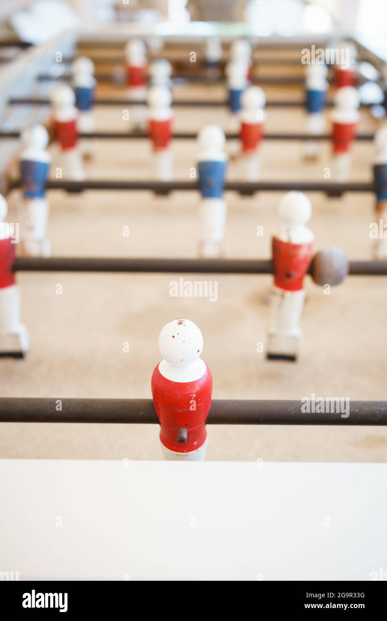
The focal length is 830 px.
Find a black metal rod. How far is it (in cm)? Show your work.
Pixel: (193, 186)
Endpoints: (9, 184), (374, 189)
Size in the image = √((374 - 9)² + (189 - 184)²) = 365 px
Physical size ≈ 33.9 cm
Distance from the camera = focal length · physical size / size in the image = 830 · 33.9 / 365 = 77.1 cm
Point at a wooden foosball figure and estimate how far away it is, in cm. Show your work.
Pixel: (289, 275)
Endpoints: (281, 359), (297, 192)
Size in the image = √((297 - 281)² + (359 - 192)²) = 168 px
Physical size ≈ 13.2 cm
Distance from the camera = focal length · physical size / size in the image = 830 · 13.2 / 168 = 65.2 cm
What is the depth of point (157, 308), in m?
0.78
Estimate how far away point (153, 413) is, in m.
0.51
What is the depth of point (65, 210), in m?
0.99
